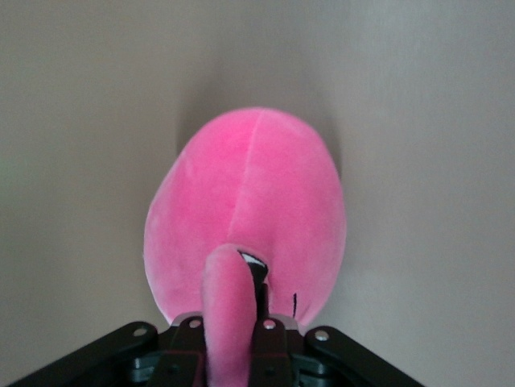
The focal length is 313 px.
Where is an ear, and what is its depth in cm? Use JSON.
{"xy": [226, 310], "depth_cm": 11.2}
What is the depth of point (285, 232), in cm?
16.8
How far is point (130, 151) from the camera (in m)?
0.306
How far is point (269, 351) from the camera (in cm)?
9.7
